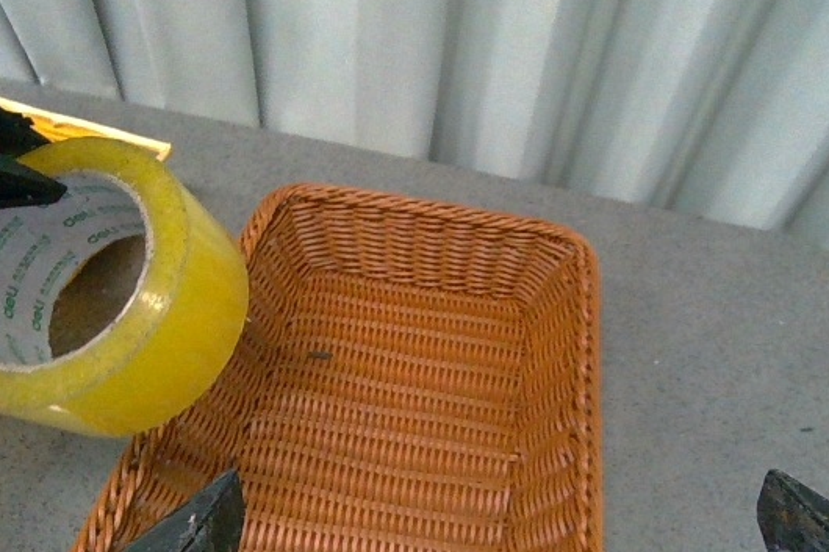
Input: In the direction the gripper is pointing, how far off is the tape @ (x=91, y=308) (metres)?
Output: Still 0.173 m.
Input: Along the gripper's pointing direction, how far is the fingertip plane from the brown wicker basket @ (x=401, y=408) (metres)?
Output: Estimated 0.254 m.
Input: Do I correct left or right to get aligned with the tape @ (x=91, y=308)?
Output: Should be left.
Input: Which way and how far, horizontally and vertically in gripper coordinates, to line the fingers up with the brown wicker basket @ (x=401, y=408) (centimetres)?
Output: You'd move 3.3 cm left and 16.7 cm down.
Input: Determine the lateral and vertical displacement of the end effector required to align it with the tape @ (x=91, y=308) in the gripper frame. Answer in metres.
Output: It's 0.164 m left and 0.055 m down.
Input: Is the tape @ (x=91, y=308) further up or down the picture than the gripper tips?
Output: In the picture, the tape @ (x=91, y=308) appears further up.
